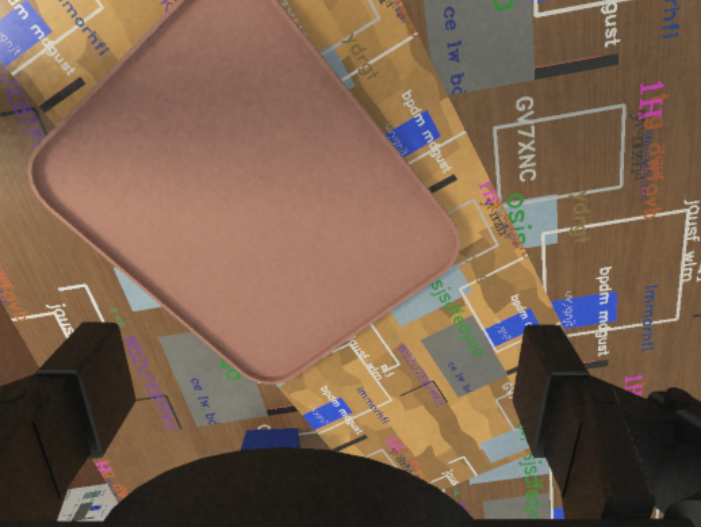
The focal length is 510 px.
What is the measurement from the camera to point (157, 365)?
49.7 centimetres

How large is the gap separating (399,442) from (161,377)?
0.810ft

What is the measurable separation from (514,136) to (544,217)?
2.96 inches

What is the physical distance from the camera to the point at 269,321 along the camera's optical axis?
46.7 centimetres

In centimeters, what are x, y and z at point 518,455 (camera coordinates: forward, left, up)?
(53.8, -18.0, -20.5)

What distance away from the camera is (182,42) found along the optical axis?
0.365 m

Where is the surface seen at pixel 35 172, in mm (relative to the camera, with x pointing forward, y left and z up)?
(409, 243, 70)

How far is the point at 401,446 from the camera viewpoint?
53.5cm

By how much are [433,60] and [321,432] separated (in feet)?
1.217

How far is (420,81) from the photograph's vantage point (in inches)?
14.67

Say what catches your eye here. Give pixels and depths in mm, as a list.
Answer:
- tray (244,184): 410 mm

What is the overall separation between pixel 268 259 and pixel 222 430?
0.206 m

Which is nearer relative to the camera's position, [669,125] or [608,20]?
[608,20]

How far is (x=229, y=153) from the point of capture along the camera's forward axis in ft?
1.309

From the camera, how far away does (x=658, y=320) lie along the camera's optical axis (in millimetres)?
458

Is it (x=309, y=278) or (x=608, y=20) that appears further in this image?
(x=309, y=278)

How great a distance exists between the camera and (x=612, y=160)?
0.394m
